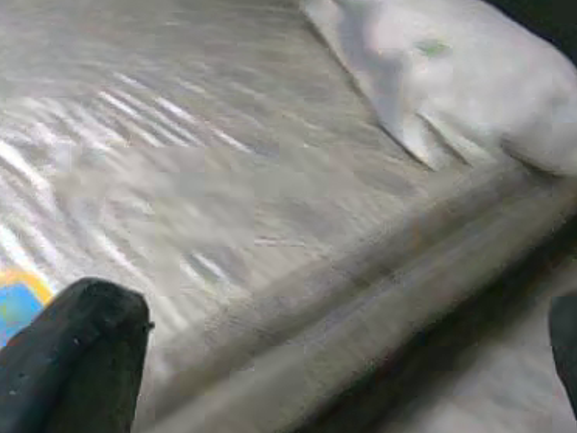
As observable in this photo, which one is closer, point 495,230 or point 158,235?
point 158,235

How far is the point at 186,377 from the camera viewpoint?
57.6 cm

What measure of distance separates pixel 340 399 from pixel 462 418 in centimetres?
31.7

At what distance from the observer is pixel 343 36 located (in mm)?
1228

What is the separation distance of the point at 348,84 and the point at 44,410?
112.7cm

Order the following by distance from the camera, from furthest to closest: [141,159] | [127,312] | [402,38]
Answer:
[402,38]
[141,159]
[127,312]

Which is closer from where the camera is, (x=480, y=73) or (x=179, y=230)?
(x=179, y=230)

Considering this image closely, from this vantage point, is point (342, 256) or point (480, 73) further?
point (480, 73)

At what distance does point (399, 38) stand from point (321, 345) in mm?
563

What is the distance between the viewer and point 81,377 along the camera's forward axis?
2.91 inches

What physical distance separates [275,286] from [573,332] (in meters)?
0.57

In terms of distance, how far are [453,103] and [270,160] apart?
0.964 feet

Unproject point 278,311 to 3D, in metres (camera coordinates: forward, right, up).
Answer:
(0.657, -0.011, -0.100)

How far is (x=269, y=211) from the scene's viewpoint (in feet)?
2.56

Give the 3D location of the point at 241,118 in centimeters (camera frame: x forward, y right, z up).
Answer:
(98.5, -7.3, 14.9)

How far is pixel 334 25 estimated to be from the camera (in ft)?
4.16

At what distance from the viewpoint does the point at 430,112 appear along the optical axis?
37.31 inches

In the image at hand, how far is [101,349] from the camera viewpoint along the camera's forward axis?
8.1cm

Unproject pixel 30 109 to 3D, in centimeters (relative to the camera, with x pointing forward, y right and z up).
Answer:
(93.0, -37.3, 15.3)

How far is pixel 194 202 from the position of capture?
77.4 centimetres

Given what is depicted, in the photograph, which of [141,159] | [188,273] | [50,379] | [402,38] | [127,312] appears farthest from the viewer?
[402,38]

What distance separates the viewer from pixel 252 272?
67.4 cm

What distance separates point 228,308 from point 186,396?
0.10 m
